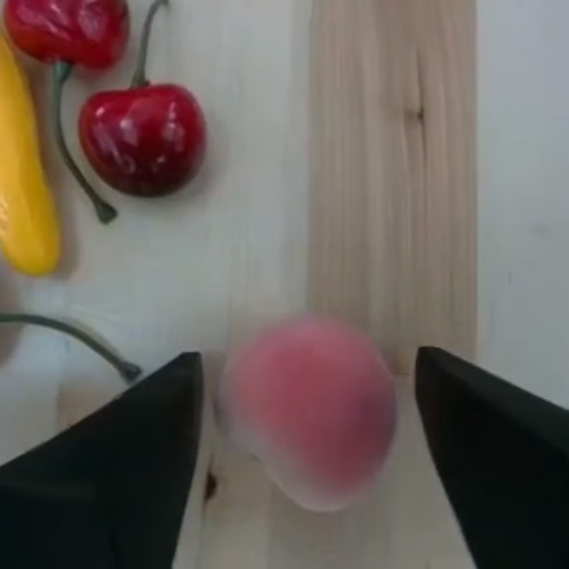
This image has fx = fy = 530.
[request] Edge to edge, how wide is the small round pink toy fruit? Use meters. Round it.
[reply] About 0.03 m
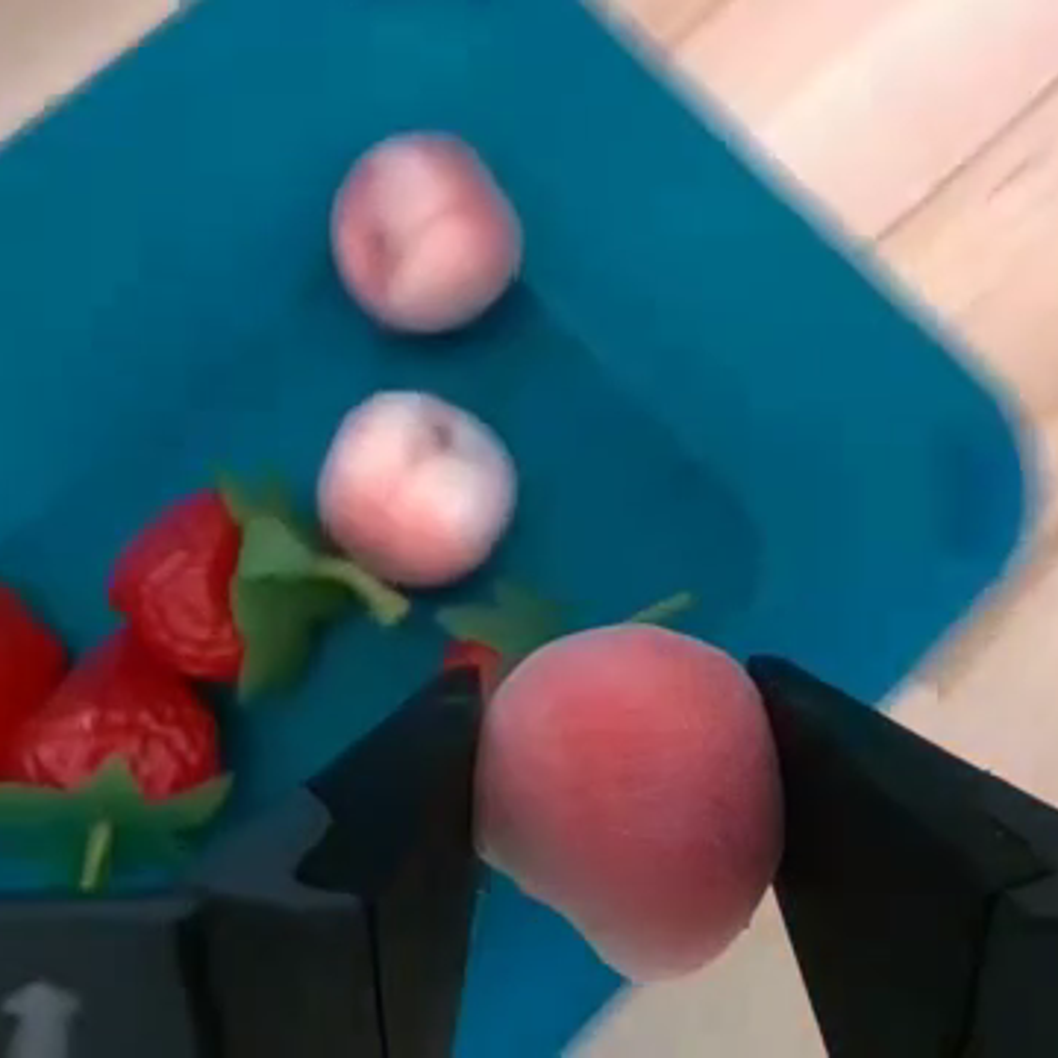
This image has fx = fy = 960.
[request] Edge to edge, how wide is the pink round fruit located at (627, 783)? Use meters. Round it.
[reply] About 0.03 m
